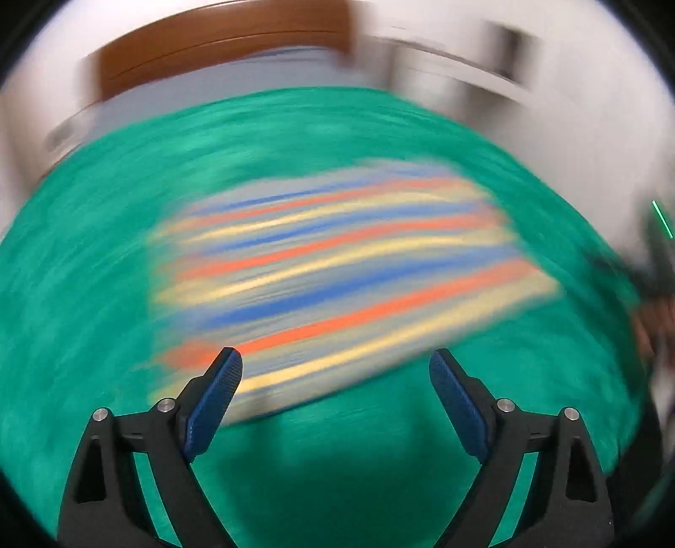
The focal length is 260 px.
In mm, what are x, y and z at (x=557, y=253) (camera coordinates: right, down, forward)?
(322, -36, 271)

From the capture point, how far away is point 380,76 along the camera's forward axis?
1.406m

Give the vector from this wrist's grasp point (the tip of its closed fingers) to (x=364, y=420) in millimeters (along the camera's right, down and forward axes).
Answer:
(19, 54, 14)

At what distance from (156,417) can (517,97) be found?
2.529m

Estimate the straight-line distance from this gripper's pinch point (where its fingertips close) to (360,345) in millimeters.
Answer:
47

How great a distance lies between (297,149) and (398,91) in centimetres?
144.5

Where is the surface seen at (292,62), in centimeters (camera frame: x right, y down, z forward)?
(-22.8, -114.7, 99.8)

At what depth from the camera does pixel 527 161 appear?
153.8 centimetres

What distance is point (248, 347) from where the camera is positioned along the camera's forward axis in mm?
167

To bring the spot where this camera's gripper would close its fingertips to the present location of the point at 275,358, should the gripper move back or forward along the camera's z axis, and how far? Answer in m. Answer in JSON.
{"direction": "forward", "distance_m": 0.033}

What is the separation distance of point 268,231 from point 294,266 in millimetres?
55

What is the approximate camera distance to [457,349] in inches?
6.96

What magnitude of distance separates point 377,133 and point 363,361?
444 mm

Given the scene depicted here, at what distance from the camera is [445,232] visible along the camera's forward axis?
0.259 metres

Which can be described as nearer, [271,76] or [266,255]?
[266,255]

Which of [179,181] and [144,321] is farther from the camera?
[179,181]

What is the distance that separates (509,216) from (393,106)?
500mm

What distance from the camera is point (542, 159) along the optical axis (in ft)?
4.529

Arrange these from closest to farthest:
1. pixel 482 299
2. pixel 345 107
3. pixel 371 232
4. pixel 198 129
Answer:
1. pixel 482 299
2. pixel 371 232
3. pixel 198 129
4. pixel 345 107

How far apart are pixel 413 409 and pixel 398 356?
0.039 meters

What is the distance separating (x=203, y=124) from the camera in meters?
0.491

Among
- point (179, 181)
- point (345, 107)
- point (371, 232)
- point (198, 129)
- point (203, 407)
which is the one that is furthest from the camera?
point (345, 107)

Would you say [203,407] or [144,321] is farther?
[144,321]

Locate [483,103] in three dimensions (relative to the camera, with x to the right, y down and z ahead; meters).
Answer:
(1.365, -1.618, 1.675)

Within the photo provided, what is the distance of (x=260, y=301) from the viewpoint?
0.624 feet

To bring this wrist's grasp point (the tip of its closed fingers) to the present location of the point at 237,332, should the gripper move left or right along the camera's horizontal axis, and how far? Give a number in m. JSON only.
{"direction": "left", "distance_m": 0.070}

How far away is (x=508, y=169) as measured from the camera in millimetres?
397
